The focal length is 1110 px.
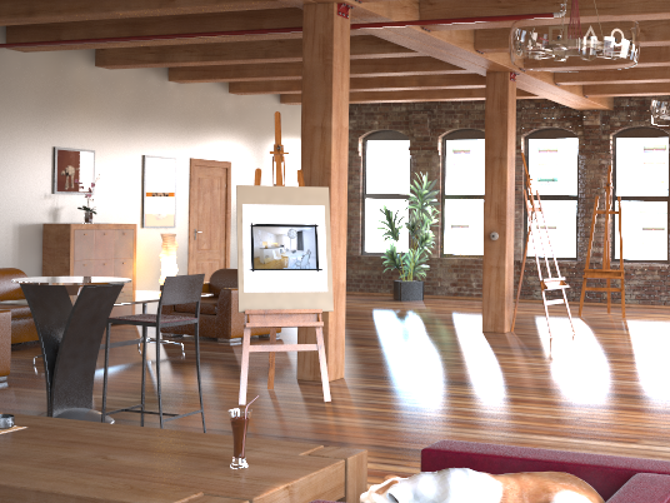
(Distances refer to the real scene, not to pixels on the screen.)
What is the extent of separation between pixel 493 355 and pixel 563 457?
7408mm

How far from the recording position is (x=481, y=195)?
721 inches

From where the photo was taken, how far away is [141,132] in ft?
48.1

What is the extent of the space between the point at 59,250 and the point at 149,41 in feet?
9.22

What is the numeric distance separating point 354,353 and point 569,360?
2.10 meters

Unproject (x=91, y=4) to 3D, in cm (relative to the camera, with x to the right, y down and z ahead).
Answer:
(-216, -221, 1009)

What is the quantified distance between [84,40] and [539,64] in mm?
5657

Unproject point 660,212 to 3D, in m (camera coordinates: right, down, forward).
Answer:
(5.10, -0.61, 16.94)

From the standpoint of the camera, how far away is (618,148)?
56.6 ft

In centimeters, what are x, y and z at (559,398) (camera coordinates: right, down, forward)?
(169, 111, 826)

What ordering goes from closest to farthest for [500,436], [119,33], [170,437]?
[170,437]
[500,436]
[119,33]

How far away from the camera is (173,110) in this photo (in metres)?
15.2

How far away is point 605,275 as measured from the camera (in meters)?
15.2

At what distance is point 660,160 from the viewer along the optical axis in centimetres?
1694

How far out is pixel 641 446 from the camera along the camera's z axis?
6527 millimetres

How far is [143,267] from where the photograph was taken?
48.5ft

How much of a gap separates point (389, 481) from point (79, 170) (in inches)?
432

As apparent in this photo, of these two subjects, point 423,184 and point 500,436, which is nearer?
point 500,436

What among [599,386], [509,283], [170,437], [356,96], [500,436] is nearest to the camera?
[170,437]

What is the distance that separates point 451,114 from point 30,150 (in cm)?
772

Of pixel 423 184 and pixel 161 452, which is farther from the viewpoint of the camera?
pixel 423 184

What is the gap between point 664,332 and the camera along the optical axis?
13.2m

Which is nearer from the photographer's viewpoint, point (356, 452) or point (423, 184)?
point (356, 452)
